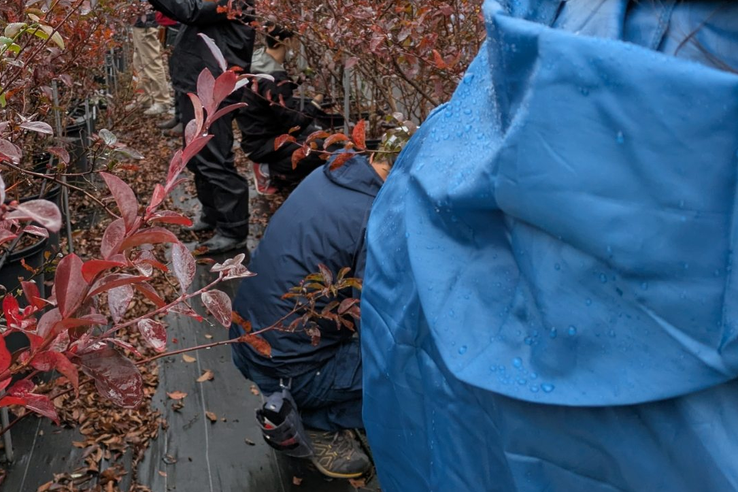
If I'm looking through this camera, how far away is the navy blue jacket near [301, 254] (centimetres)? Say it as you would aloud.
three hundred centimetres
how far is the navy blue jacket near [301, 254] from the surface at [603, 141] in real life
[centimetres] Say it as you would aloud.
one hundred sixty-four centimetres
At what distance from the camera does the surface at [603, 141] appear (centimetres)? Say it as you would aloud.
one hundred forty-five centimetres
Say the depth of the surface at [573, 80]. [centimetres] Say it as you would aloud.
one hundred forty-six centimetres
Between the surface at [684, 256] and the surface at [7, 461], what's closest to the camera?
the surface at [684, 256]
I'm wondering how far the surface at [7, 461] is from the surface at [573, 80]. [centimetres] Say it as you would aloud.
two hundred forty-eight centimetres
